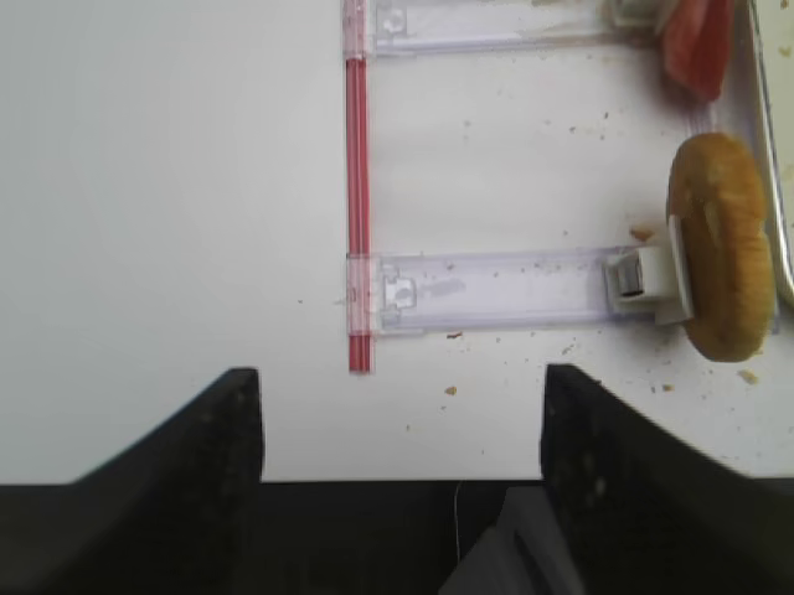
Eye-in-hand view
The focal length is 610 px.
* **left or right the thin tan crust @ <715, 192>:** right
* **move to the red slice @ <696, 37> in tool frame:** right: 12.4 centimetres / up: 6.7 centimetres / forward: 16.7 centimetres
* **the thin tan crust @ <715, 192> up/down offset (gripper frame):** up: 1.9 centimetres
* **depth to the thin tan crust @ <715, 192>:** 20.5 centimetres
